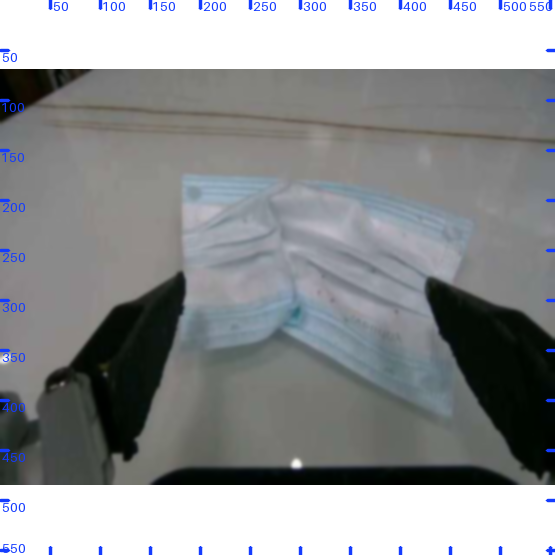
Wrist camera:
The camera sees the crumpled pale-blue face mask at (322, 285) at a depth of 14.4 cm.
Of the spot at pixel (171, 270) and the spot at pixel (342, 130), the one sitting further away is the spot at pixel (342, 130).
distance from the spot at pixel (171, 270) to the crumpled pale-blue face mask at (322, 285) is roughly 8.5 cm
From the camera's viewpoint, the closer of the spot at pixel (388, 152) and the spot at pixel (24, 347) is the spot at pixel (24, 347).
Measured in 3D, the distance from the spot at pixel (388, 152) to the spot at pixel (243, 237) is 14.4 cm.
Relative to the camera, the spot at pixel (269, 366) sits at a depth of 12.5 cm.
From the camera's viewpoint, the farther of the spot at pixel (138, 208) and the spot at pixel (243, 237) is the spot at pixel (138, 208).
